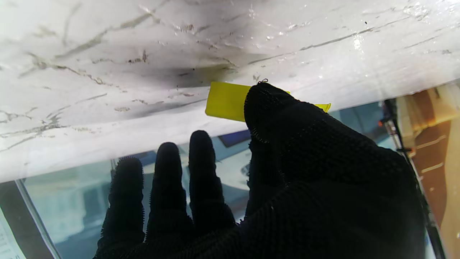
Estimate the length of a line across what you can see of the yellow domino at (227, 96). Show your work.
Physical span ≈ 2.0 cm
Opposite edges: (224, 118), (230, 83)
Span in the image = √((230 − 224)² + (118 − 83)²) = 36 px
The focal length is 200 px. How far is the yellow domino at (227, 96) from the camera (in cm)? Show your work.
Distance = focal length × physical span ÷ span in the image = 200 × 2.0 ÷ 36 = 11.1 cm
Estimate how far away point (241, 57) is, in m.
0.098
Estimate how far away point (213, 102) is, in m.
0.112
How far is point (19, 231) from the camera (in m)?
0.372
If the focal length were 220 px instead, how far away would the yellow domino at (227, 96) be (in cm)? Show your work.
Distance = focal length × physical span ÷ span in the image = 220 × 2.0 ÷ 36 = 12.2 cm
